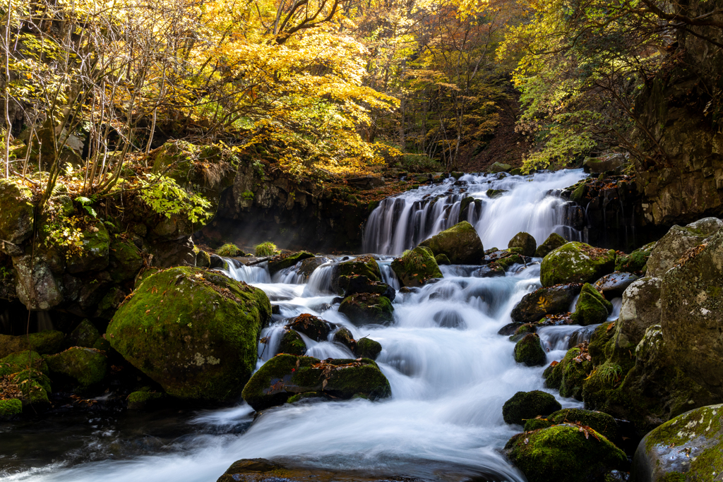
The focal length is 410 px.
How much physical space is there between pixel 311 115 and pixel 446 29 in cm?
1580

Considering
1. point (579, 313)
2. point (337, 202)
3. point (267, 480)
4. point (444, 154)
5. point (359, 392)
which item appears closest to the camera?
point (267, 480)

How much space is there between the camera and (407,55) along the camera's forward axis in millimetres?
21969

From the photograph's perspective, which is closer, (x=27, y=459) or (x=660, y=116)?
(x=27, y=459)

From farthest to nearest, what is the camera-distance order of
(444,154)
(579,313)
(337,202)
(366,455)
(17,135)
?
(444,154) > (337,202) > (17,135) > (579,313) > (366,455)

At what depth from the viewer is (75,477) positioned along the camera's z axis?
161 inches

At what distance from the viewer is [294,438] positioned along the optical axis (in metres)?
4.65

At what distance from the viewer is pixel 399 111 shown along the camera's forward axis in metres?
25.1

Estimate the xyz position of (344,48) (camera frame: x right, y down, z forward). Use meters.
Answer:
(-0.50, -5.80, 12.30)

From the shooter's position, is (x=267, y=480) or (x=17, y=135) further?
(x=17, y=135)

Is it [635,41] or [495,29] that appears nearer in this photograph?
[635,41]

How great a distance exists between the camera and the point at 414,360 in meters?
6.74

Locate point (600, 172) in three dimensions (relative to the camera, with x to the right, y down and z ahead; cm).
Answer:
(855, -245, 1462)

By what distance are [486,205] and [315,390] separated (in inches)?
454

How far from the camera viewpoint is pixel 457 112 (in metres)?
24.5

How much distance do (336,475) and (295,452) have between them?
913 millimetres

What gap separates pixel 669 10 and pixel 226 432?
11110 mm

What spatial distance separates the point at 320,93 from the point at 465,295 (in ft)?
21.6

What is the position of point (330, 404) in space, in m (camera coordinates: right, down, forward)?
(-0.40, 2.12, 5.29)

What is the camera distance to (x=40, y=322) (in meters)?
6.78

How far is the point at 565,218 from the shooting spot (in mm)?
12531

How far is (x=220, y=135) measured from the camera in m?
12.5

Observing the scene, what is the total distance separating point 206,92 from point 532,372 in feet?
38.0
